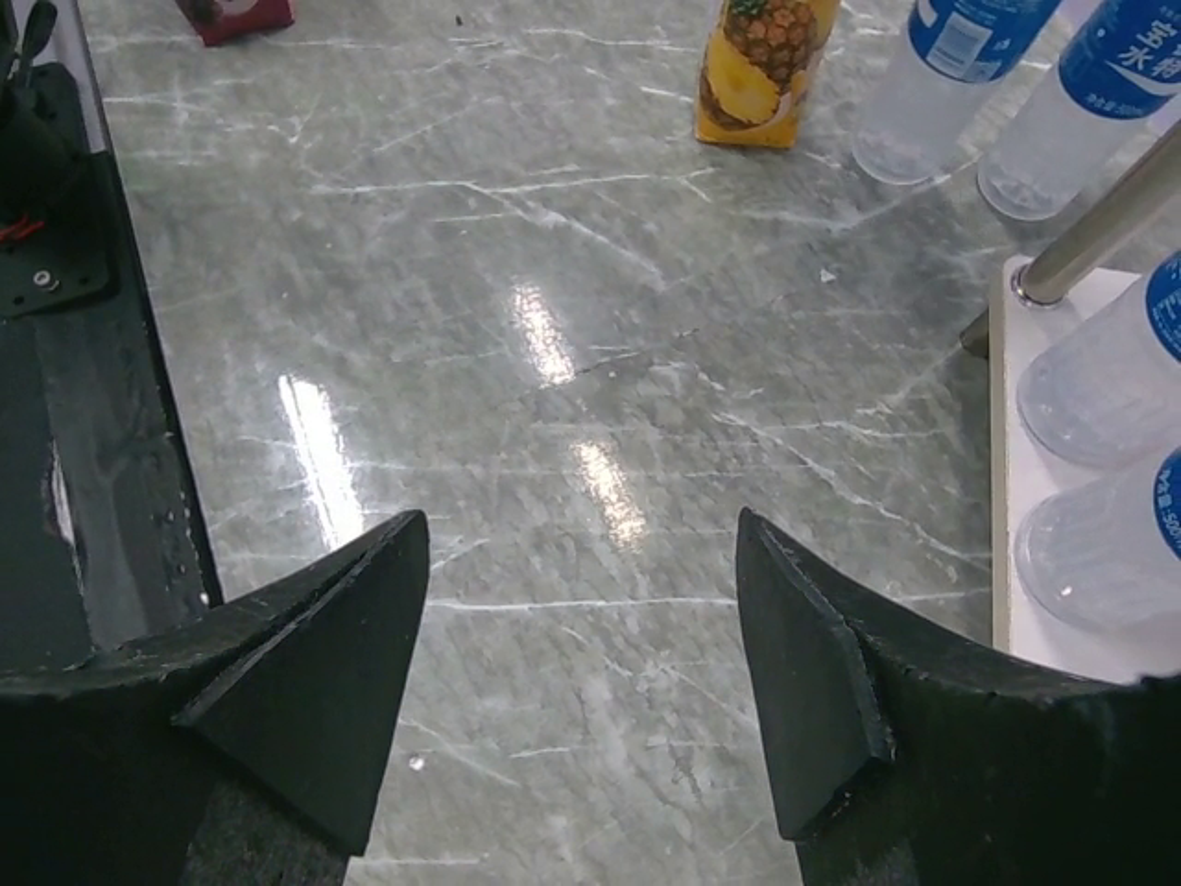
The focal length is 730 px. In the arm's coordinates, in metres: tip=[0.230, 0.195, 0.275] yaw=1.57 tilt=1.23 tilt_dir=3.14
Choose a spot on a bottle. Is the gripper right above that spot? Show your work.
Bottle: pixel (1117, 72)
Going straight down, the gripper lands at: (588, 642)
Error right in the image ≈ 0.280 m
Error up in the image ≈ 0.287 m
Image right, in the arm's axes = (cos(yaw), sin(yaw)) = (cos(1.57), sin(1.57)) = (0.001, 1.000)
Image up, in the arm's axes = (-sin(yaw), cos(yaw)) = (-1.000, 0.001)
Move = error right · image right + error up · image up = 0.280 · (0.001, 1.000) + 0.287 · (-1.000, 0.001) = (-0.287, 0.280) m
Goal = tip + move = (0.230, 0.195) + (-0.287, 0.280) = (-0.057, 0.475) m
Length of the move = √((-0.287)² + 0.280²) = 0.401 m
Lined up (within 0.02 m)? 0.401 ≥ 0.02, so no
